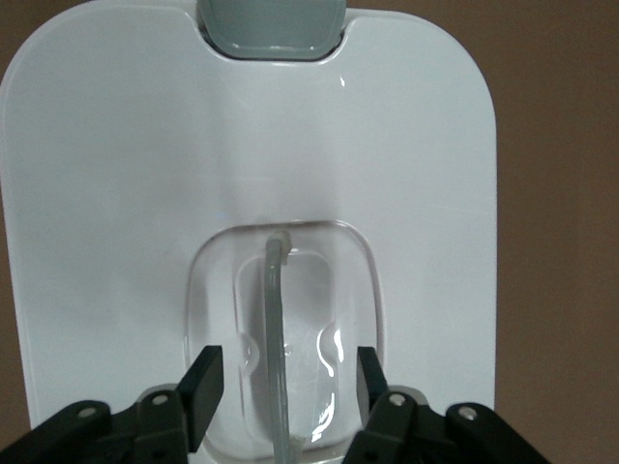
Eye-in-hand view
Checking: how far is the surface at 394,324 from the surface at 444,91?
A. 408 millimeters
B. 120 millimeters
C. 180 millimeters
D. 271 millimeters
B
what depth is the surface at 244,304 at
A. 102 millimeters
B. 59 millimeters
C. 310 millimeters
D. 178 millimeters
D
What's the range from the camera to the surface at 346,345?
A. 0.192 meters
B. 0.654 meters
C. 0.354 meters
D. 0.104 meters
A
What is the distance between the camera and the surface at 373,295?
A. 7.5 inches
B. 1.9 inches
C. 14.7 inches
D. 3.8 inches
A
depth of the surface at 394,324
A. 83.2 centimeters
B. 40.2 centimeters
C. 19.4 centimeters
C
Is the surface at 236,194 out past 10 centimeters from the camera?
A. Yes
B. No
A
